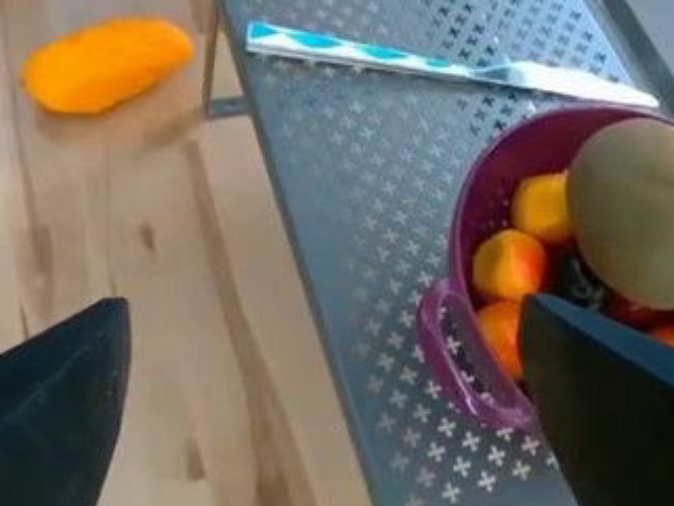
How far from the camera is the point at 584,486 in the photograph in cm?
9.5

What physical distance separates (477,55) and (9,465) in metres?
0.357

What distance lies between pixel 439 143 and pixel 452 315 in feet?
0.454

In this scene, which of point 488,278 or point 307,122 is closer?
point 488,278

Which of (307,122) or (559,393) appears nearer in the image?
(559,393)

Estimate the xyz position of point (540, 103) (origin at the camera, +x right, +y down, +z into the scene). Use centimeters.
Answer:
(10.8, -8.0, 37.5)

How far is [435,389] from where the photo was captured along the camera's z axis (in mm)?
295

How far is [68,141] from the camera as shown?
45.5 centimetres

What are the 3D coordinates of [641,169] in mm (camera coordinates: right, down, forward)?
(103, -29, 240)

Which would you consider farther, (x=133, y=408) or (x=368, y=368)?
(x=133, y=408)

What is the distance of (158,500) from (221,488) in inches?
1.38

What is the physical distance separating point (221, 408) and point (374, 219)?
0.159 m

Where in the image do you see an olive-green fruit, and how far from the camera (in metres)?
(656, 213), 0.230 metres

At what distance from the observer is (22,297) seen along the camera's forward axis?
1.329ft

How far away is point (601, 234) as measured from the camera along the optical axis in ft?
0.795

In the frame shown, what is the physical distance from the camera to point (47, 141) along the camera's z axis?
1.480 feet

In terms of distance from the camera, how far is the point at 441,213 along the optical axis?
0.333 meters

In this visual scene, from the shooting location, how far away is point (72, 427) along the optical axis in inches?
3.15
